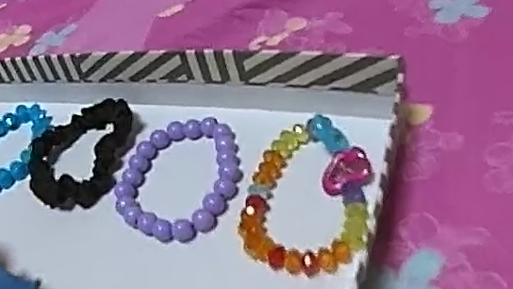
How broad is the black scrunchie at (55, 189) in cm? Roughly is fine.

Maybe 6 cm.

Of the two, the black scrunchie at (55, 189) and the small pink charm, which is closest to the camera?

The small pink charm is in front.

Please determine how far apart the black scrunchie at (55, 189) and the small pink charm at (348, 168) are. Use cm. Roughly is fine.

Just about 14 cm.

